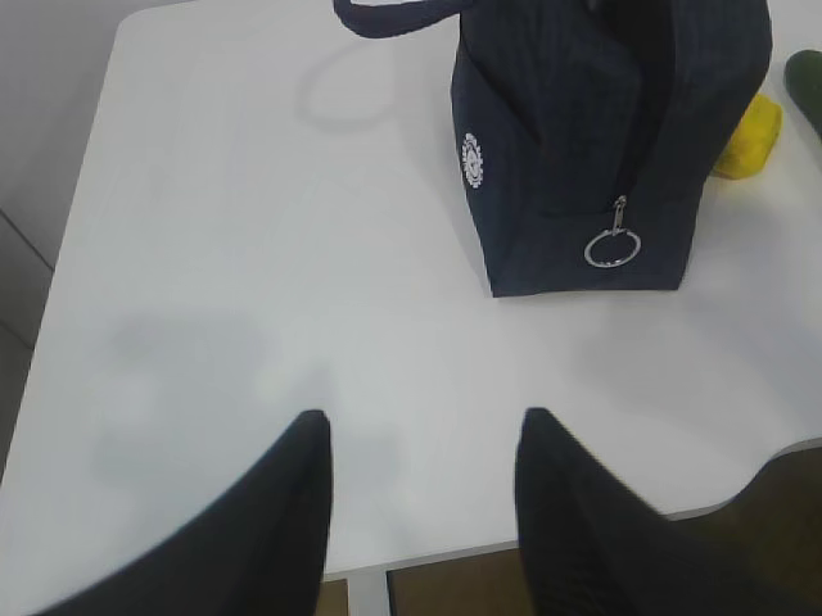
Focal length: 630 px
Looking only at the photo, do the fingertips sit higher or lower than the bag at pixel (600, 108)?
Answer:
lower
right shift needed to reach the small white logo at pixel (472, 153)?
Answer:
yes
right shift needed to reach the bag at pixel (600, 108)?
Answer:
yes
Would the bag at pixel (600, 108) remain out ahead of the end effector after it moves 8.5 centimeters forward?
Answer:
yes
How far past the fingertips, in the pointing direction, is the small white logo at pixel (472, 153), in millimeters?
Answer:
around 305 millimeters
